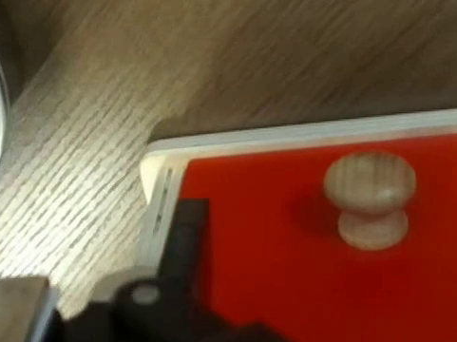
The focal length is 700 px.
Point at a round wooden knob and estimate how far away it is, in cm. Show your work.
Pixel: (371, 176)
Endpoints: (324, 183), (414, 183)
Size in the image = 414 − 324 = 90 px
True size ≈ 2.4 cm
Distance = focal length × true size / size in the image = 700 × 2.4 / 90 = 18.7 cm
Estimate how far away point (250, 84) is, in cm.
23.5
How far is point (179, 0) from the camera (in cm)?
22.1
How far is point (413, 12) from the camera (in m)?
0.220
